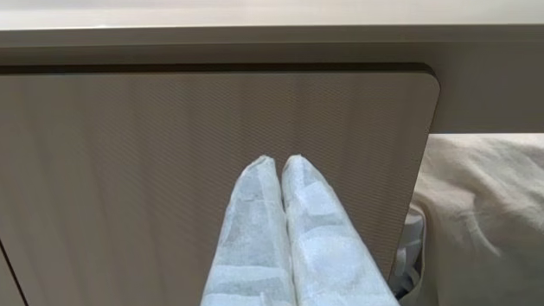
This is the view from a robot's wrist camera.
The depth at point column 355, row 123 is 48.1 centimetres.
Comparing point column 281, row 3 and point column 174, row 298, the smaller distance from the camera belongs to point column 281, row 3.
From the viewpoint of this photo, point column 286, row 71 is 45.0 centimetres away.
Point column 144, row 83 is at a depth of 44.5 centimetres.
A straight line from point column 355, row 123 to point column 57, row 11 would be 25.8 centimetres long.
In this image, the depth of point column 57, row 11 is roughly 44.3 centimetres.
Point column 414, row 137 appears at a camera distance of 49.3 centimetres.
